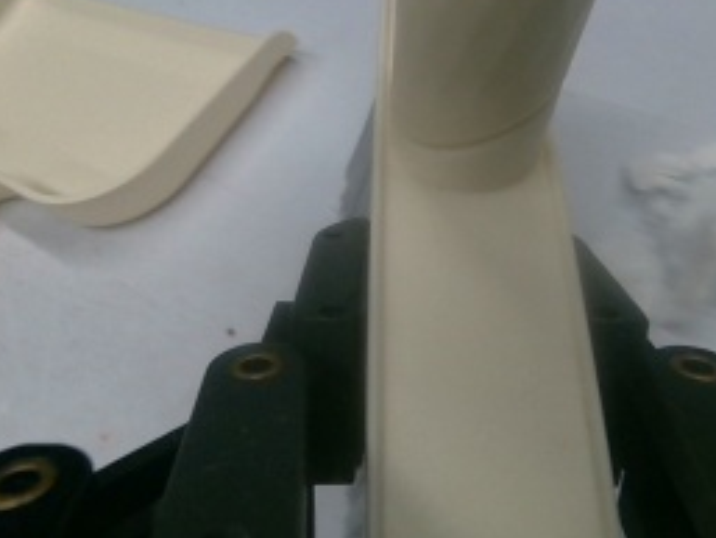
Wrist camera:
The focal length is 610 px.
### Tell me how far into the scene point (458, 216) sits, measured from the camera.
9.0 centimeters

### distance from camera to point (330, 266)?
9.4 centimeters

### Would point (6, 416) be more than 10 centimeters from the camera in this shot? (yes/no)
yes

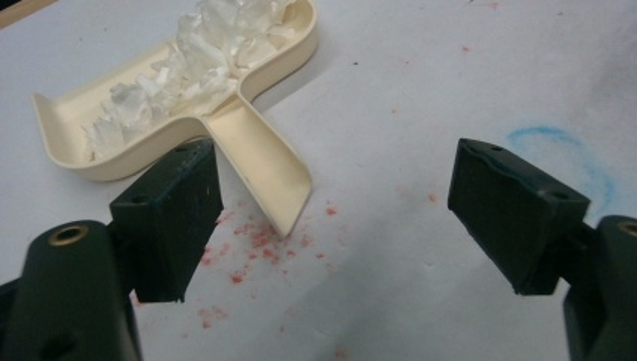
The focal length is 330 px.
### Tell me how far into the scene point (113, 193) sits, measured from the camera.
17.7 centimeters

### distance from camera to point (80, 184)?
18.5 centimeters

### Would point (63, 36) be more than 50 centimeters from the camera in this shot? (yes/no)
no

